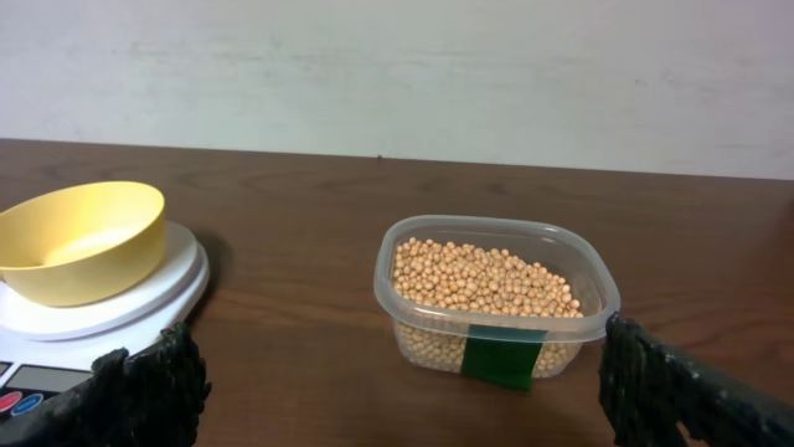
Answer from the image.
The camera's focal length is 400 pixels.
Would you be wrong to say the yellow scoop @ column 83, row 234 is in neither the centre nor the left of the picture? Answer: yes
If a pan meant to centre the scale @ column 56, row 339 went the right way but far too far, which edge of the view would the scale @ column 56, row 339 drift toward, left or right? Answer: right
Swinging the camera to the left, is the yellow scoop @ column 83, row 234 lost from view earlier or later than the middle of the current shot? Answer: later
